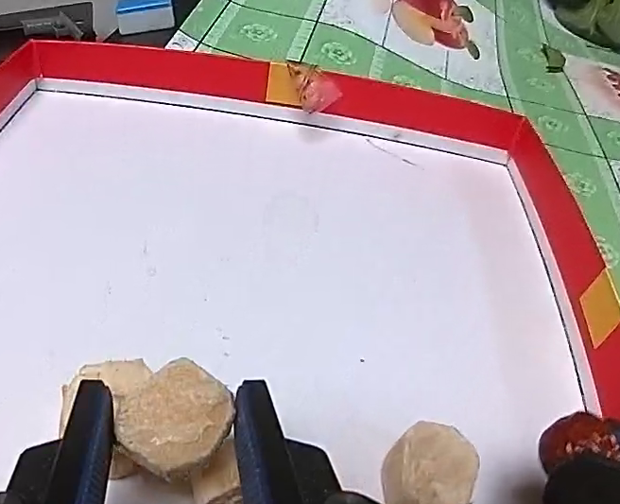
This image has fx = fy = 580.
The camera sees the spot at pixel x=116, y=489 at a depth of 13.3 centimetres.
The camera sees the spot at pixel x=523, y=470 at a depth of 15.9 centimetres.
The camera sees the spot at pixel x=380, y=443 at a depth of 15.9 centimetres.
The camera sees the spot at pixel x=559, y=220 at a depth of 23.4 centimetres.
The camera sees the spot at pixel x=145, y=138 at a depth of 25.3 centimetres.
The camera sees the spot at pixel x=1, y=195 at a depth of 20.8 centimetres.
